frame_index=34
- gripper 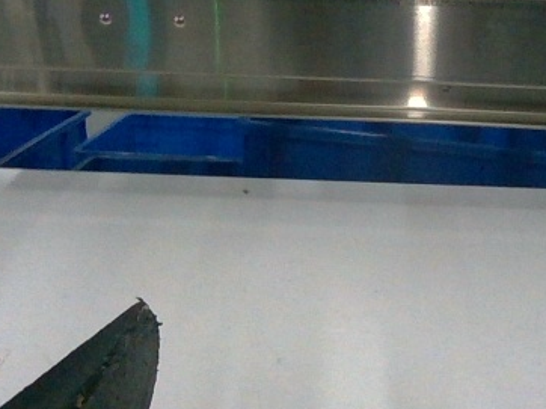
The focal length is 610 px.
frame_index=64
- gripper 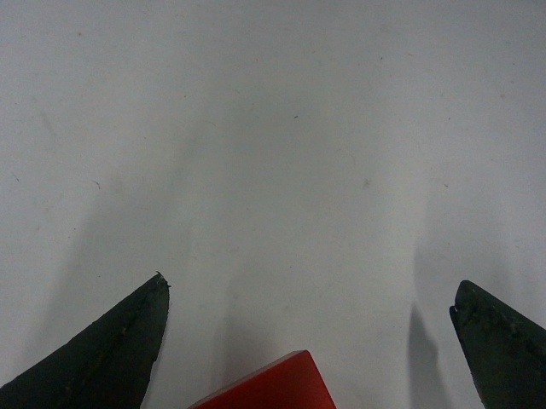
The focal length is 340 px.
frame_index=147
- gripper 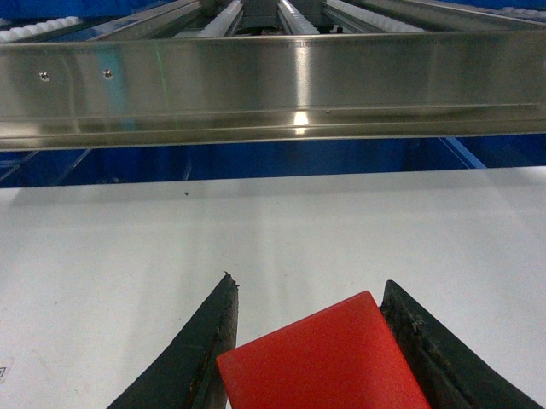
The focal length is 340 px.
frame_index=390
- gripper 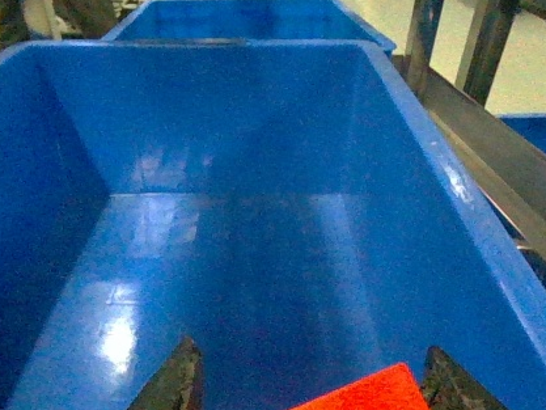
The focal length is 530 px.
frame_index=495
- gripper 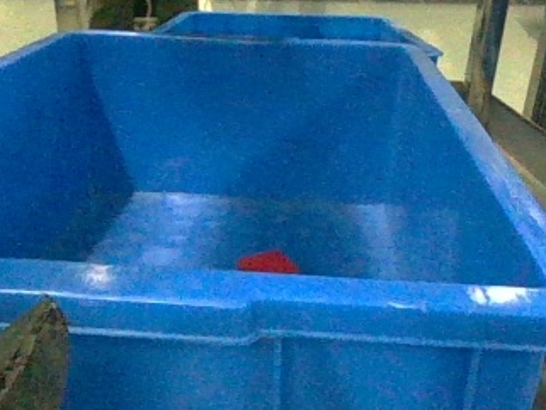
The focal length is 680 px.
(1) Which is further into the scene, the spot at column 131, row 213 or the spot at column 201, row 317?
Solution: The spot at column 131, row 213
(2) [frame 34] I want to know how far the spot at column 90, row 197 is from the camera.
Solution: 55.2 centimeters
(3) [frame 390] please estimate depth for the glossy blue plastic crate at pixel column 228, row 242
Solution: 52.8 centimeters
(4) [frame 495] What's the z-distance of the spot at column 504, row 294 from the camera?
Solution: 22.2 centimeters
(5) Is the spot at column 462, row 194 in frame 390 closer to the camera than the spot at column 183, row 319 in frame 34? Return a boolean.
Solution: True
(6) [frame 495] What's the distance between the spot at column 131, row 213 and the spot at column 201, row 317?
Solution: 48.3 centimeters
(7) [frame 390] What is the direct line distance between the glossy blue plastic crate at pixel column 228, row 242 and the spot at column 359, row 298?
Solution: 14.5 centimeters
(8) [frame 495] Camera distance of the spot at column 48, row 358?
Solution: 9.3 centimeters
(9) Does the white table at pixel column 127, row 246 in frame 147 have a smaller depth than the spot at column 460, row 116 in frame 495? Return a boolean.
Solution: True
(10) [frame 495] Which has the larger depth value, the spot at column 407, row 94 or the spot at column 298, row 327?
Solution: The spot at column 407, row 94
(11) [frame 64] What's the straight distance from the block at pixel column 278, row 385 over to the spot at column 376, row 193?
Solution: 8.9 centimeters
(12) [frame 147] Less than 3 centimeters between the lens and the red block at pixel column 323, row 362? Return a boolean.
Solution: False
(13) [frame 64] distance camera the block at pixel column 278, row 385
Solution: 8.2 centimeters
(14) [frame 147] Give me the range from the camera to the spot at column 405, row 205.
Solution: 40.4 centimeters
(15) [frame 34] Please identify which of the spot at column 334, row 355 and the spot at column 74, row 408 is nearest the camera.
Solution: The spot at column 74, row 408
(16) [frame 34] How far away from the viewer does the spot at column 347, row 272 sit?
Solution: 44.5 centimeters
